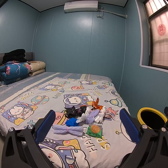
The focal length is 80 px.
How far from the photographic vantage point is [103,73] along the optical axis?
6.221 ft

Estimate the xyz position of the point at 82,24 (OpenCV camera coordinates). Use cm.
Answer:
(-5.3, -153.8, 162.4)

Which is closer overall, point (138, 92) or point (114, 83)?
point (138, 92)

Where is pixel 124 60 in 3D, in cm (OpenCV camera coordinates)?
(97.4, -58.8, 170.5)

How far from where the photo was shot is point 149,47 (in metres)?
0.839

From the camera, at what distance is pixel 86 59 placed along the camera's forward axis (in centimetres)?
187.1

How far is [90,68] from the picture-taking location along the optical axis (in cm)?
191.1

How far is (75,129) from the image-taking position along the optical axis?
1.064 feet

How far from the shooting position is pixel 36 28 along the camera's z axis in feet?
5.882

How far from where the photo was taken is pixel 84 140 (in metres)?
0.295

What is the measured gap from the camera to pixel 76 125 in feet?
1.239

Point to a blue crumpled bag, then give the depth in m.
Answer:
(72,122), 0.376 m

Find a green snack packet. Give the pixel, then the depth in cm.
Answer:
[94, 130], 32.4 cm

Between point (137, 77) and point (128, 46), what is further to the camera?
point (128, 46)

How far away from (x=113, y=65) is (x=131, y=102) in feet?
3.296

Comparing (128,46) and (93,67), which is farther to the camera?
(93,67)

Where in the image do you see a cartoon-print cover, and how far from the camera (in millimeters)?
(35, 103), 567 millimeters

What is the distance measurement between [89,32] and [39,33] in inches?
62.87

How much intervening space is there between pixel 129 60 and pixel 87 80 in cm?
95.8

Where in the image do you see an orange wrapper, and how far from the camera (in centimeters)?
(96,104), 57.2 centimeters

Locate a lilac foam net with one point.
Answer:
(68, 130)

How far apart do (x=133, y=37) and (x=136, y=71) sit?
0.701 m
